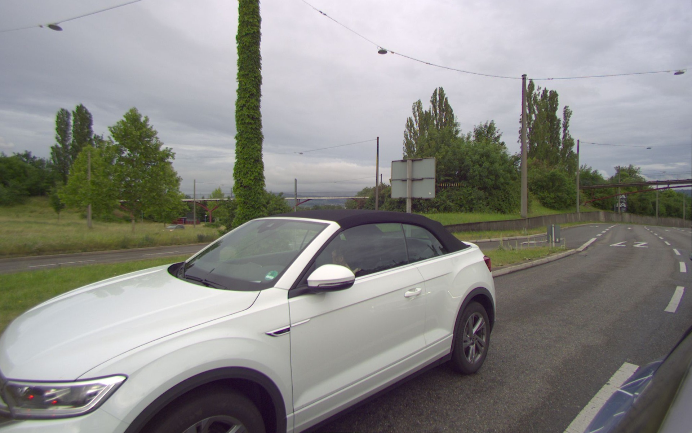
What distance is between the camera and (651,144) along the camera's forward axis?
47.3 metres

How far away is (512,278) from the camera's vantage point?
8417 millimetres

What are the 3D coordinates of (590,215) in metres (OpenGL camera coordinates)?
(39.63, -0.43, -56.80)

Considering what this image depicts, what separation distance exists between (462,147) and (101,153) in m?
30.5

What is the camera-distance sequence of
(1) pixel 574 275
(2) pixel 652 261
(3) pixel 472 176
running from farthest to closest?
(3) pixel 472 176, (2) pixel 652 261, (1) pixel 574 275

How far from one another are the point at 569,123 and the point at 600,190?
1507cm

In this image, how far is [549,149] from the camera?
74898 millimetres

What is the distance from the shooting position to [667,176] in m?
57.3

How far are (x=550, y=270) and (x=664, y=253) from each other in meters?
8.25

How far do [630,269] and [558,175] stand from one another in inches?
1632

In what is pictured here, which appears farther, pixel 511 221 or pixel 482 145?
pixel 482 145

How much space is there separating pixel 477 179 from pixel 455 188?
2.02 metres

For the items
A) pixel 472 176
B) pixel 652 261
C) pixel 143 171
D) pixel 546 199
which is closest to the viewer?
pixel 652 261

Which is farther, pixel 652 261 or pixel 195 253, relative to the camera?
pixel 652 261

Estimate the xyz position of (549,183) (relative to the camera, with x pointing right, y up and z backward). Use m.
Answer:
(26.75, 3.61, -45.96)

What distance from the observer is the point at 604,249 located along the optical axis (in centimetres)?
1572

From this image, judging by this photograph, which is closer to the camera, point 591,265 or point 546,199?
point 591,265

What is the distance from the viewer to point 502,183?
108ft

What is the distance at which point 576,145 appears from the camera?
211ft

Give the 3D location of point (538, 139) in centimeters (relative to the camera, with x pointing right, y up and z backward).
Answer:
(3642, 1295, -6618)

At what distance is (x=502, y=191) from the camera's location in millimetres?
32820

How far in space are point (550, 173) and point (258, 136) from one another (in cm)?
4322

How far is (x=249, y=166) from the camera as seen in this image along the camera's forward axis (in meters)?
14.2
